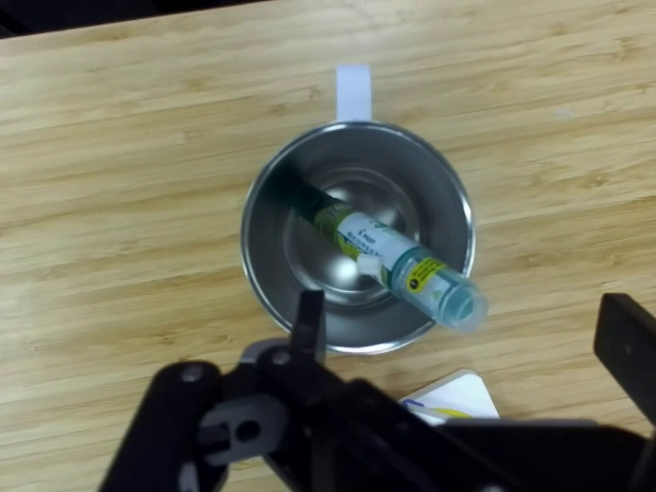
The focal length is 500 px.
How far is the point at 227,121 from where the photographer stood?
281 mm

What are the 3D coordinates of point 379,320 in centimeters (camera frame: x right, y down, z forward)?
(2.3, 3.3, 22.0)

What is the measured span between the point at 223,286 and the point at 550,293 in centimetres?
18.5

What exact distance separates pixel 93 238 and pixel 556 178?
0.26m

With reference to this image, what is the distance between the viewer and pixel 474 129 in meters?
0.28

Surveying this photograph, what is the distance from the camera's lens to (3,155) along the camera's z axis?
0.28 meters

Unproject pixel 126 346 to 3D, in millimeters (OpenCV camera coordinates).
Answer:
(-110, 55, 285)

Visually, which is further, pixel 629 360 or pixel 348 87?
pixel 348 87

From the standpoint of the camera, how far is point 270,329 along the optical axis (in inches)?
11.11

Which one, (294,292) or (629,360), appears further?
(294,292)

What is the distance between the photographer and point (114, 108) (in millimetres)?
282

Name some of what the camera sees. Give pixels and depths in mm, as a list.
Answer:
- bench (84,226): 284 mm
- marker (378,242): 195 mm
- mug (429,184): 214 mm

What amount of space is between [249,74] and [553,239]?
194 mm

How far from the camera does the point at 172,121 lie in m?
0.28

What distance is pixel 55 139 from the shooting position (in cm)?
28.4

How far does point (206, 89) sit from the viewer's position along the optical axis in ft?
0.92

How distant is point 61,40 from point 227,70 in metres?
0.09

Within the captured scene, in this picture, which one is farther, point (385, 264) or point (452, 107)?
point (452, 107)
